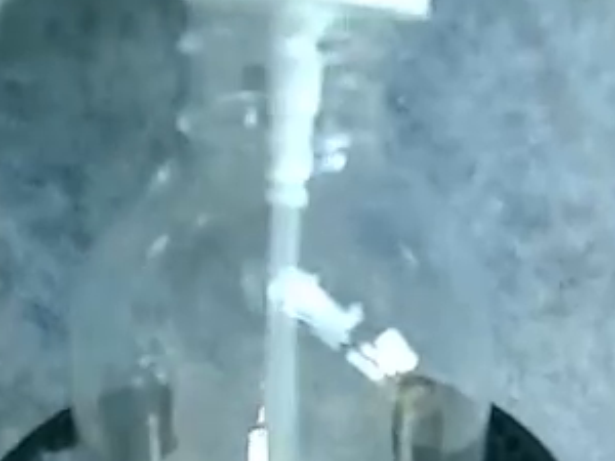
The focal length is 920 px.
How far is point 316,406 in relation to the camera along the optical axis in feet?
0.323

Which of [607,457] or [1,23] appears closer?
[1,23]

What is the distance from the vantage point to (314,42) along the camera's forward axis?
91 mm

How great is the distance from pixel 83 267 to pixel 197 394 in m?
0.028

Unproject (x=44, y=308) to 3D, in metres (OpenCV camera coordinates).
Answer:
(-0.034, 0.010, 0.120)

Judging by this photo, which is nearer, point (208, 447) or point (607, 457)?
point (208, 447)

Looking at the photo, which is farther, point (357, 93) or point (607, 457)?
point (607, 457)

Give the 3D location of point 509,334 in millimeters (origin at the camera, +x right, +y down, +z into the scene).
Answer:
(26, 14, 120)

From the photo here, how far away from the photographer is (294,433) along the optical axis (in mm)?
98

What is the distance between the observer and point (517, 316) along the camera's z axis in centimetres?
11.9

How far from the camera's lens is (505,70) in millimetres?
108

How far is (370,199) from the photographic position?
0.331 ft

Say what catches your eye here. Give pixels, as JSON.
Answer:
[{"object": "clear bottle", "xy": [279, 332]}]

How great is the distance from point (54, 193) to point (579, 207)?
0.212 ft

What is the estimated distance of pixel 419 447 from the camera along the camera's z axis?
9.9 centimetres

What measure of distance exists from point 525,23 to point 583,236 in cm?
2.8

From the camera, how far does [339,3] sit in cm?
8.6

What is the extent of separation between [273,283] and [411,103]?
0.096 ft
